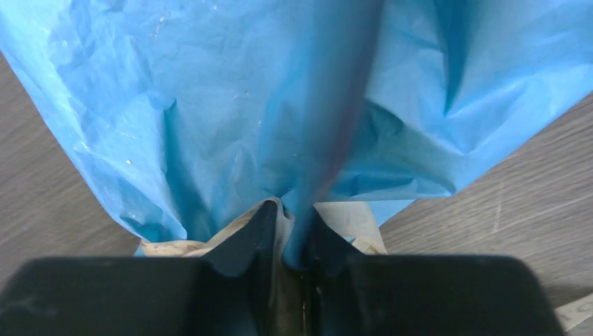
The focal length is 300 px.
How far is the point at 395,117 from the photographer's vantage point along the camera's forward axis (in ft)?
0.42

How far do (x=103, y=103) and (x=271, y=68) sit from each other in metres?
0.07

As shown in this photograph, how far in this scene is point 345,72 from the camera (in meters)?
0.14

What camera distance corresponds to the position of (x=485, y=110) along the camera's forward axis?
0.12 metres

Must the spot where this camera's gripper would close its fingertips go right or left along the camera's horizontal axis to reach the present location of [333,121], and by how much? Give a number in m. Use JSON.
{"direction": "right", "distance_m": 0.022}

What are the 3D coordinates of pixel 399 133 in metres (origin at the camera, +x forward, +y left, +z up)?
(0.130, -0.046, 0.016)

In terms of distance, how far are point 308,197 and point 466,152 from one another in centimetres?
6.9

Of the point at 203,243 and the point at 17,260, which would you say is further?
the point at 17,260

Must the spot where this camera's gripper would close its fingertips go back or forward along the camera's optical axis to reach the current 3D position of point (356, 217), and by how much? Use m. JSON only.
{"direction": "back", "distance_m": 0.019}

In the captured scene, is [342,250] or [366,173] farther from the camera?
[366,173]

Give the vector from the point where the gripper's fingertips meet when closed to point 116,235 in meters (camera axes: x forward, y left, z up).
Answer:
(0.045, 0.111, -0.023)

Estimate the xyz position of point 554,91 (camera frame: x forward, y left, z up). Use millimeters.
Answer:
(116, -101, 31)

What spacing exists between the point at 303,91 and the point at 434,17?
0.07 meters

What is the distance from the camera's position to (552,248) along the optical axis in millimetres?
149

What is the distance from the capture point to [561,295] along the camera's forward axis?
151mm

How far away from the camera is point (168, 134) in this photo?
0.432 ft

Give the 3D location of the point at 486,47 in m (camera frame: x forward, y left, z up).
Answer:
(0.119, -0.077, 0.049)

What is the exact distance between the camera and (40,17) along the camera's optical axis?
11.0 cm

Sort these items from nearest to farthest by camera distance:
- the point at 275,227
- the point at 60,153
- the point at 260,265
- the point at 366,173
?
the point at 260,265
the point at 275,227
the point at 366,173
the point at 60,153

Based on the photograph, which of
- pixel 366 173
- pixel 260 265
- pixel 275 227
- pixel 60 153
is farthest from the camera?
pixel 60 153

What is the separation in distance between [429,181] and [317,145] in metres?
0.05

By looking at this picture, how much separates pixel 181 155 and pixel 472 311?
0.13m

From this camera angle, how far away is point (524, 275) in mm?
33

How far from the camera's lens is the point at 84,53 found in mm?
117

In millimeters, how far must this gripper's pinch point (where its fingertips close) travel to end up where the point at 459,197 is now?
89

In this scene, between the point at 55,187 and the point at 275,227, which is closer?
the point at 275,227

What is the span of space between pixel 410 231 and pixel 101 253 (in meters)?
0.19
